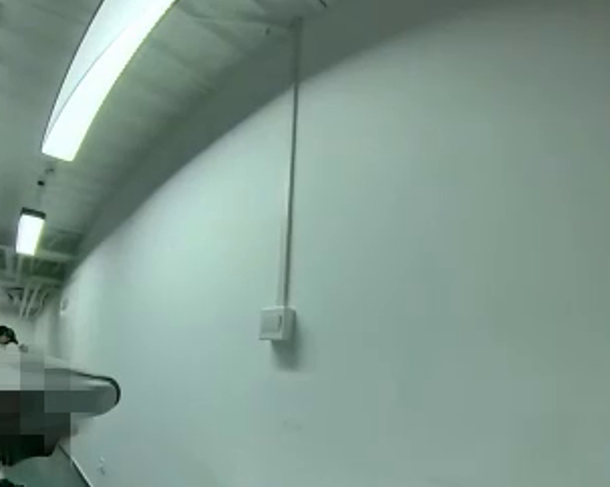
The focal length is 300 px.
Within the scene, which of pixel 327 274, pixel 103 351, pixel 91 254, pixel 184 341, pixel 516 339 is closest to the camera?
pixel 516 339

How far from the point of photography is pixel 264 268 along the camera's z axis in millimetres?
916

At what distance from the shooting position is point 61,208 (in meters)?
2.660

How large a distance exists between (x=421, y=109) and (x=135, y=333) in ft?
5.113

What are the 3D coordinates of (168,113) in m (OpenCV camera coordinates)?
(-0.792, -0.821, 1.795)

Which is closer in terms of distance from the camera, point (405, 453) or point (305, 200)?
point (405, 453)

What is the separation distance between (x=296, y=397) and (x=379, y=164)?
619mm

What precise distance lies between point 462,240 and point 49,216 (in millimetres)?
3719

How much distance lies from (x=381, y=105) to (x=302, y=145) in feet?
0.863

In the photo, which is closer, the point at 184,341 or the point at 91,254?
the point at 184,341

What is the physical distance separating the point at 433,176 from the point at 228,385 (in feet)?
2.659

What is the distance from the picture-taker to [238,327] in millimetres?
910

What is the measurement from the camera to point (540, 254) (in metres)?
0.487

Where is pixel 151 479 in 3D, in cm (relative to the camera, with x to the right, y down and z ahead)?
(-72.0, 104.0, 99.8)

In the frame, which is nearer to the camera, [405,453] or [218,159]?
[405,453]

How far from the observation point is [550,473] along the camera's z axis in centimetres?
32.8

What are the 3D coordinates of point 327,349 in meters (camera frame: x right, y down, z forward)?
(0.055, 0.246, 0.689)

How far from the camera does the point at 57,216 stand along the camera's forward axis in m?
2.795

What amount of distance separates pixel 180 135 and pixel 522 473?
200.4 centimetres

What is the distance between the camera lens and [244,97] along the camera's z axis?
4.409 feet

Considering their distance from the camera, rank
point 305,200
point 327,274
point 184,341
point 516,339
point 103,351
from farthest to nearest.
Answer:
1. point 103,351
2. point 184,341
3. point 305,200
4. point 327,274
5. point 516,339

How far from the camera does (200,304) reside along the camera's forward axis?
3.561 ft

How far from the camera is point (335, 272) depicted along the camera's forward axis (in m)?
0.752
